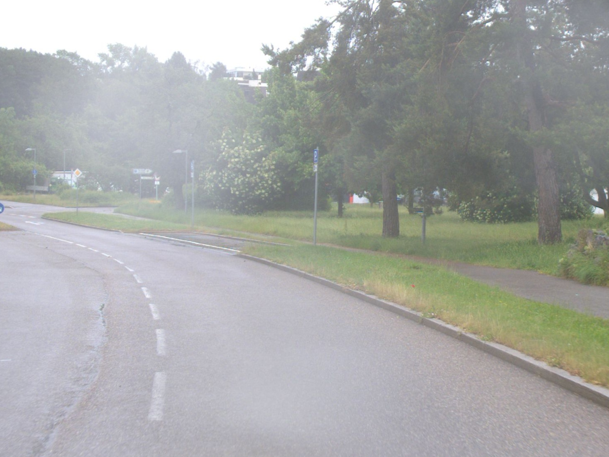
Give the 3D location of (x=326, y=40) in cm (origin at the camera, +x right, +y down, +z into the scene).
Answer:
(77, -652, 4970)

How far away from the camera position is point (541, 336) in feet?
47.5

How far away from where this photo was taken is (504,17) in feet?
124

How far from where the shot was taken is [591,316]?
17.8 m

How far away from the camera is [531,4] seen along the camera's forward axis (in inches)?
1529

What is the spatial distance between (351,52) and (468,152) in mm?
8236

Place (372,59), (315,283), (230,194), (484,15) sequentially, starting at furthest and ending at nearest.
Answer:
(230,194)
(372,59)
(484,15)
(315,283)

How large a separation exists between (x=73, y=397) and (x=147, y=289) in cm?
1354

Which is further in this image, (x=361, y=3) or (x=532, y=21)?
(x=361, y=3)

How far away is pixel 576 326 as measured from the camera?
1628 cm

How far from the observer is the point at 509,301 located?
19085 mm

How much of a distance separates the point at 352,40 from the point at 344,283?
1013 inches

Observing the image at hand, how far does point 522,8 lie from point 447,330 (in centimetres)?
2242

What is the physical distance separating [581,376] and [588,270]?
14100 millimetres

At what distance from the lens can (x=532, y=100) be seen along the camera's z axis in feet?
123

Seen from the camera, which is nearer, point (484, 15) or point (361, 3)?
point (484, 15)

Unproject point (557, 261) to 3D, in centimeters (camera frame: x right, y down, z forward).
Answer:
(561, 74, 3144)

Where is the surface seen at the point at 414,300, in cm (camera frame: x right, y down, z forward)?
(156, 102, 2009)

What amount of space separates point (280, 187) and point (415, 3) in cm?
2858

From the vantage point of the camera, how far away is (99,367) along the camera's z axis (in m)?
13.9

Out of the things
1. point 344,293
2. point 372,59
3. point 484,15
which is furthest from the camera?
point 372,59

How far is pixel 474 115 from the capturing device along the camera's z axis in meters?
41.9

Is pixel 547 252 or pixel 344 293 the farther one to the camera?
pixel 547 252
